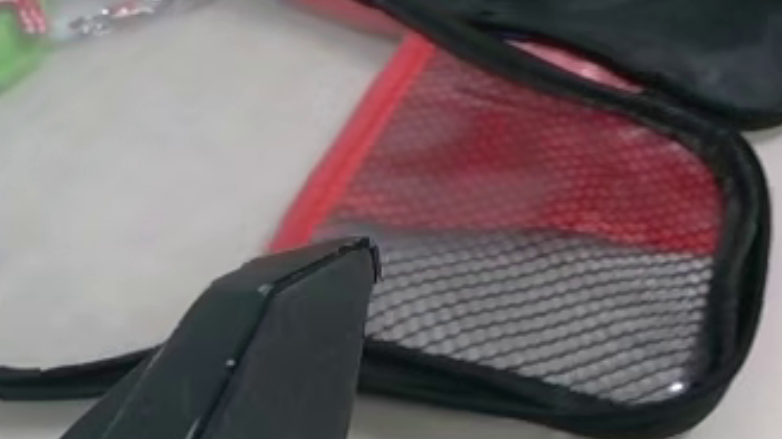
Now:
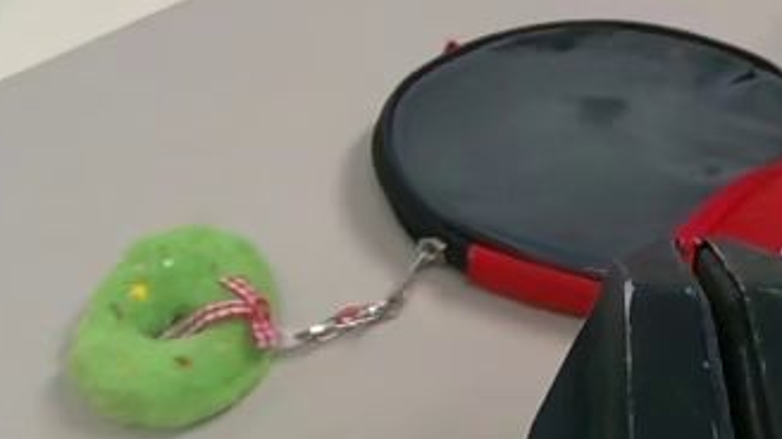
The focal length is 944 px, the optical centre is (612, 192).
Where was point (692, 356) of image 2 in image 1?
on the gripper
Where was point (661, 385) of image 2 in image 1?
on the gripper
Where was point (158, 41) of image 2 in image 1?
out of view
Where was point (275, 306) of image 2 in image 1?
out of view
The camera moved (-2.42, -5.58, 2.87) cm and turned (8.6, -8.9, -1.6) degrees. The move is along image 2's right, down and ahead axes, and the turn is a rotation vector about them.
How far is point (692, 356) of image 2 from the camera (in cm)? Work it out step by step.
Match in image 1: it moves with the camera, so can't triangulate
Estimated depth ~ 7.0 cm
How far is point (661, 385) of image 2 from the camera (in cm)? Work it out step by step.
Match in image 1: it moves with the camera, so can't triangulate
Estimated depth ~ 6.7 cm
